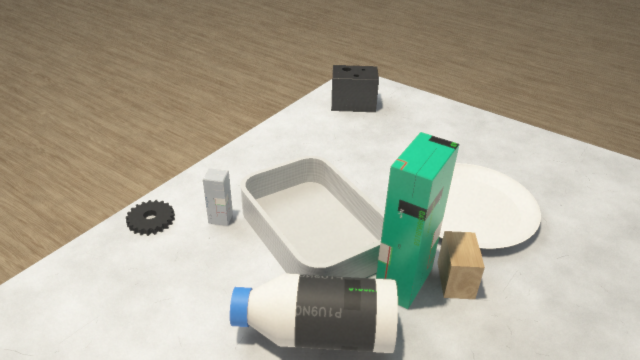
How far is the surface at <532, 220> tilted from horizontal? Approximately 33 degrees
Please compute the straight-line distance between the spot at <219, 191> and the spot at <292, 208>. Approximately 8.3 centimeters
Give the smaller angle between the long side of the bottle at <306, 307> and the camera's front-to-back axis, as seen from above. Approximately 88 degrees
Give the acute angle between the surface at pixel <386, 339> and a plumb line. Approximately 12 degrees
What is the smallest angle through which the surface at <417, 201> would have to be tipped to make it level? Approximately 90 degrees
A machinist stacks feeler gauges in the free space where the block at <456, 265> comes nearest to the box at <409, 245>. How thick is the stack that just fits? Approximately 0.6 centimeters
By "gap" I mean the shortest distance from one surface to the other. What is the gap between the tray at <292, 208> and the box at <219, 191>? Approximately 1.0 centimeters
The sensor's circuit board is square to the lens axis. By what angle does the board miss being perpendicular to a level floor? Approximately 37 degrees
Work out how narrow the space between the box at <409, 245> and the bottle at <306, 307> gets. Approximately 1.0 centimeters
